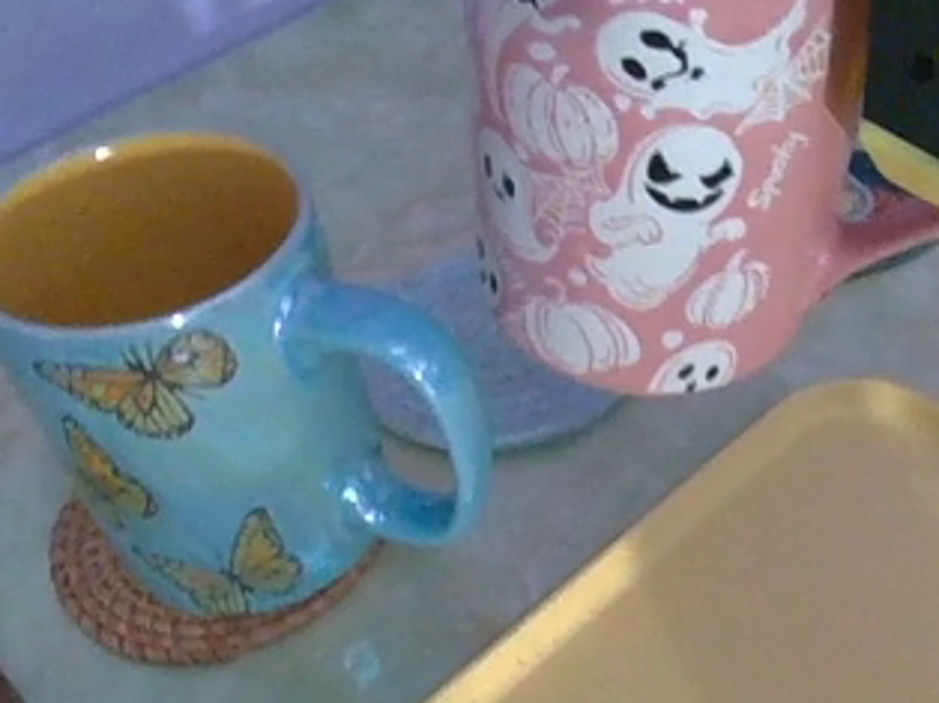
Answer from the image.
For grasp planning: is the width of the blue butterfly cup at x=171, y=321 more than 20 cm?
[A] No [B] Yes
[A]

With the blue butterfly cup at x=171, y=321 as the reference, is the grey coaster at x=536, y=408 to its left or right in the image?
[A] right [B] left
[A]

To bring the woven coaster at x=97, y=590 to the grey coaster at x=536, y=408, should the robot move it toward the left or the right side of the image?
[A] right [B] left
[A]

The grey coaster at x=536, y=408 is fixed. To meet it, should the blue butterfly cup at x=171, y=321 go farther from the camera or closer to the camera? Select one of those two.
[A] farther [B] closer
[A]

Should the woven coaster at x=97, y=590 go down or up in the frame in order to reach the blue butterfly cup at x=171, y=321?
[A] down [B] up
[B]

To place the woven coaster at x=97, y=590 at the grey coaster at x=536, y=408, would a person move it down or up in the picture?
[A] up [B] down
[A]

